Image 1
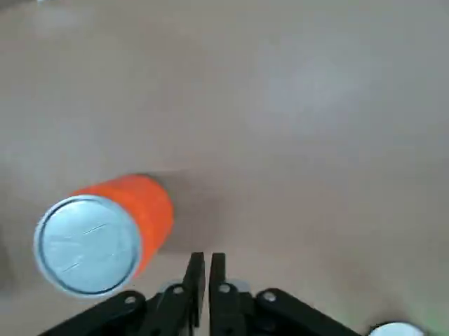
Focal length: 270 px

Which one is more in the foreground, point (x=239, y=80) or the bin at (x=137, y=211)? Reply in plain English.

Pretty sure it's the bin at (x=137, y=211).

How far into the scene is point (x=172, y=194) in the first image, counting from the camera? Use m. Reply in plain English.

About 0.606 m from the camera.

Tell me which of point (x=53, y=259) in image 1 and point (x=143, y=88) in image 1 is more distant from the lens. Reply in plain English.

My answer is point (x=143, y=88) in image 1.

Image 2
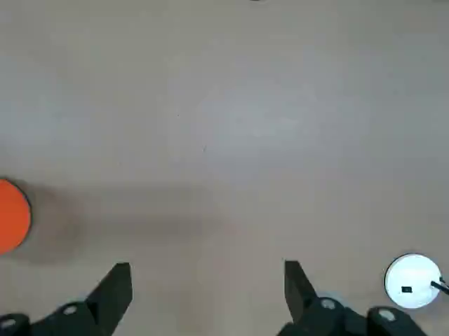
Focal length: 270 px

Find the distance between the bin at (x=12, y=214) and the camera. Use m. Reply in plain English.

Depth: 0.595 m.

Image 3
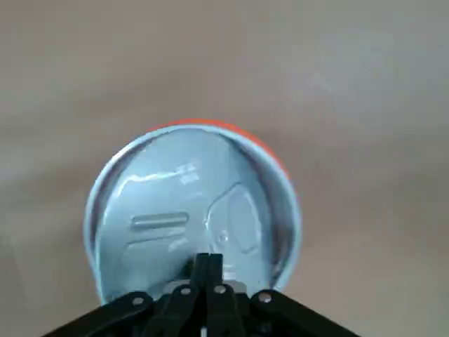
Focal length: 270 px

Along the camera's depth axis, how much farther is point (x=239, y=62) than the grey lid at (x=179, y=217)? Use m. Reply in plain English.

Roughly 0.229 m.

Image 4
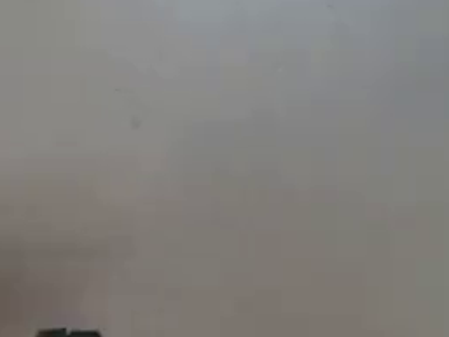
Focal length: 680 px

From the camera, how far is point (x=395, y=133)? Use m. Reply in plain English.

0.592 m from the camera.

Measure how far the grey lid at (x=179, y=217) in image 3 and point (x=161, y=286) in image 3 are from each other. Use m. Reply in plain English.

About 0.041 m, straight-line.

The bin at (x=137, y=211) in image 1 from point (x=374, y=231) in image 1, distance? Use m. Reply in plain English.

My estimate is 0.507 m.

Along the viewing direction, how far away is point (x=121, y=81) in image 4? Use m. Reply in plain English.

Somewhere near 0.540 m.

